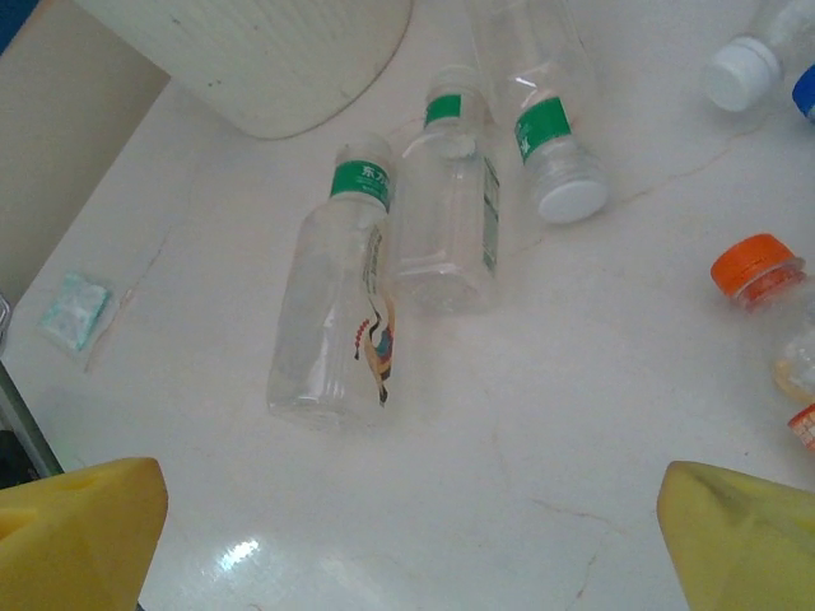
[request] If this photo were rotated 90 degrees clockwise, would the orange-capped bottle at column 759, row 273 be above or below the white-capped bottle at column 446, row 203?
[reply] below
[request] In this photo, which way should my eyes move to go from the orange-capped bottle at column 759, row 273 to the white-capped bottle at column 446, row 203, right or left?
[reply] left
